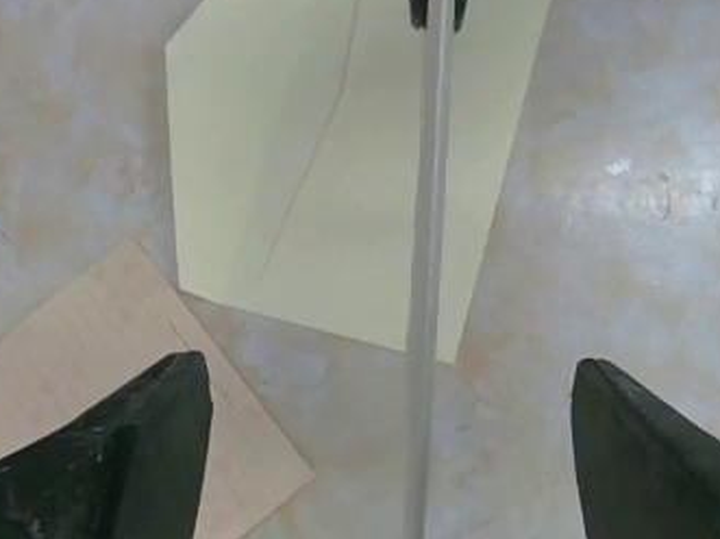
Which is farther away in this picture, the spot at pixel [603, 385] or the spot at pixel [140, 342]? -> Looks like the spot at pixel [140, 342].
Give the depth of the spot at pixel [405, 27] relative to the camera. Use inches. Roughly is fine. -> About 17 inches.
how far away is the spot at pixel [549, 66] from the camera in this shot
Use inches. Roughly is fine. -> Roughly 17 inches from the viewpoint.
Looking at this photo, what's the depth of the spot at pixel [42, 407] (inches)? Roughly is fine. -> About 17 inches from the camera.
